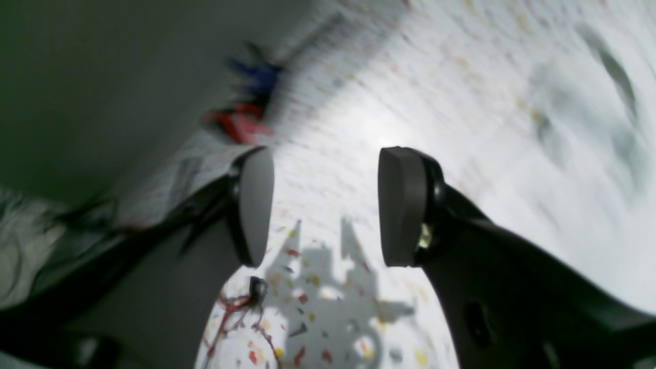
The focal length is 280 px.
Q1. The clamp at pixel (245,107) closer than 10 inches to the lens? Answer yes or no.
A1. no

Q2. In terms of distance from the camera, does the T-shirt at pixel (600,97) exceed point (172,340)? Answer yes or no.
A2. yes

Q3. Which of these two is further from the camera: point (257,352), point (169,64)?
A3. point (169,64)

